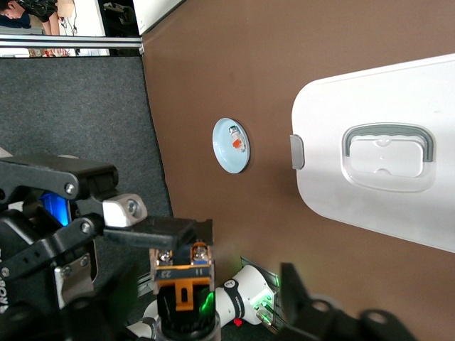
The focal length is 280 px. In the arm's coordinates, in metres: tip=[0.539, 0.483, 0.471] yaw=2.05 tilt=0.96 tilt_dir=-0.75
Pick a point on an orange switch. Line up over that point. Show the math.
Orange switch: at (183, 273)
Spot straight below the gripper: (423, 157)
Offset right in the picture: about -0.024 m
Offset up in the picture: about -0.016 m
Picture right, in the arm's axes = (cos(yaw), sin(yaw)) = (cos(2.05), sin(2.05)) = (-0.461, 0.887)
Picture up, in the arm's axes = (-sin(yaw), cos(yaw)) = (-0.887, -0.461)
Move = offset right * picture right + offset up * picture up = -0.024 * (-0.461, 0.887) + (-0.016) * (-0.887, -0.461) = (0.025, -0.014) m
Goal = tip + move = (0.539, 0.483) + (0.025, -0.014) = (0.564, 0.469) m
Distance to move = sqrt(0.025^2 + (-0.014)^2) = 0.029 m
Lined up to begin with (within 0.02 m)? 0.029 >= 0.02, so no
